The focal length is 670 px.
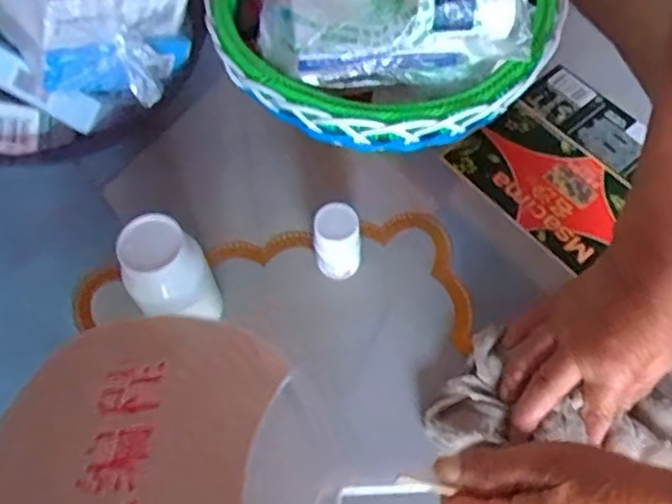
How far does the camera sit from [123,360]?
1.323 ft

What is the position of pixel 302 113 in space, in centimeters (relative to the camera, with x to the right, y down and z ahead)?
(-2.2, -9.3, 44.5)

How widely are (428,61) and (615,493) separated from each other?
0.926 feet

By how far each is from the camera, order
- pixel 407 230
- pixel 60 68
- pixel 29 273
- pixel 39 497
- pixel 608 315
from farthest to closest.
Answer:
pixel 29 273 → pixel 407 230 → pixel 60 68 → pixel 608 315 → pixel 39 497

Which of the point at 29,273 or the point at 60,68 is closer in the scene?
the point at 60,68

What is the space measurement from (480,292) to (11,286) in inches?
16.43

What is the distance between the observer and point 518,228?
50.6 cm

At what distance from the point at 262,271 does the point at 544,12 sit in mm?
282

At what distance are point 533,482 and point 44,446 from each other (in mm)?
262

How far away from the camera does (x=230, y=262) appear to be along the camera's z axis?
499 millimetres

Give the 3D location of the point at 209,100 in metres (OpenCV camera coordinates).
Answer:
(-0.106, -0.127, 0.557)

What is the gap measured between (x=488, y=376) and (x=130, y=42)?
0.32 m

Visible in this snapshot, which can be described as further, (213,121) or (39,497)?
(213,121)

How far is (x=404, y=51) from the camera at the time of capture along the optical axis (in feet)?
1.41

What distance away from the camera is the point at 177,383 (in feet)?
1.27

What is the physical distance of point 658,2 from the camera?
1.59 metres

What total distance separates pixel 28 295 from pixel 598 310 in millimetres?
491

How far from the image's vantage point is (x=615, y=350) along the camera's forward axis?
0.39m

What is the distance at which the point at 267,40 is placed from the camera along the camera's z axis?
453mm

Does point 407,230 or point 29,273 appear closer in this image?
point 407,230

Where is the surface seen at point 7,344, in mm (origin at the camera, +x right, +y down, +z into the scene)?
(-305, 86, 621)

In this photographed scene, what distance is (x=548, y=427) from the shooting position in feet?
1.38

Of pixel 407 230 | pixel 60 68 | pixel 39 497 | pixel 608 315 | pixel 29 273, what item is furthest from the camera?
pixel 29 273
